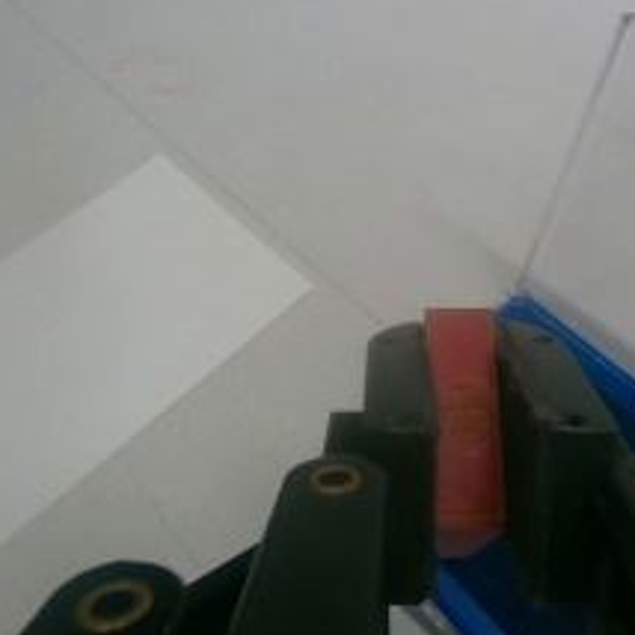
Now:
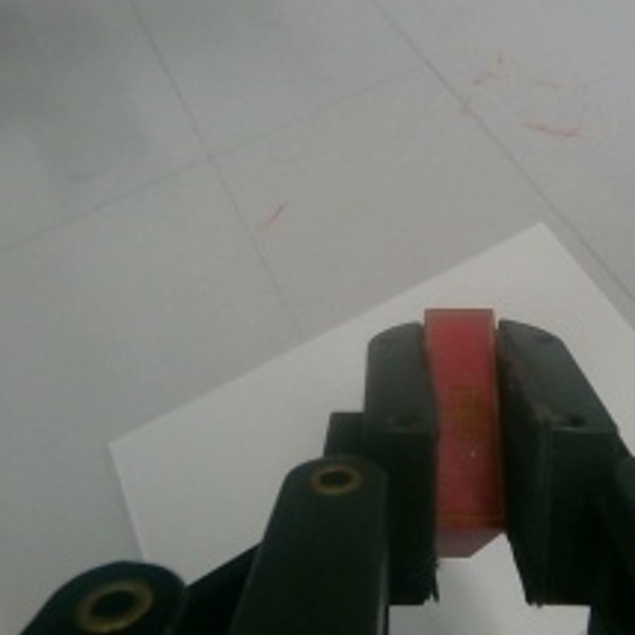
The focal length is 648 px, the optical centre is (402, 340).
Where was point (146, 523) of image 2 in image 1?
out of view
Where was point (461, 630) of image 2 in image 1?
[99, 423]
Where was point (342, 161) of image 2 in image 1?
[12, 145]
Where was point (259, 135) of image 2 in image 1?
out of view
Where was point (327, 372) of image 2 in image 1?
[2, 290]
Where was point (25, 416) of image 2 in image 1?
out of view
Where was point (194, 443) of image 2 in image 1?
out of view
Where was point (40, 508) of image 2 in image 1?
out of view
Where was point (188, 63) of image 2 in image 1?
out of view
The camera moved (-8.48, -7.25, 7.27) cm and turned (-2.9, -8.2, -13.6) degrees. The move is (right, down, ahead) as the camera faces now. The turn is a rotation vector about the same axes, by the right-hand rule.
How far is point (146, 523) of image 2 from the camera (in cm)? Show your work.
Same point in image 1: out of view, so can't triangulate
Depth: about 17.4 cm
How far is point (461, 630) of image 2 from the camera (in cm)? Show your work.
Same point in image 1: (99, 423)
Lens distortion: small
With the camera's turn undone = (99, 423) rotated by (2.9, 8.2, 13.6) degrees = (199, 328)
Disparity in y = 328 - 630 = -302 px
Pixels from centre = 328 - 340 = -12 px
Depth = (focal length * move down - pixels from centre * move ahead) / disparity = (648 * (-7.25) - (-12) * 7.27) / (-302) = (-4698 - (-87.24)) / (-302) = -4610.76 / (-302) = 15.3 cm
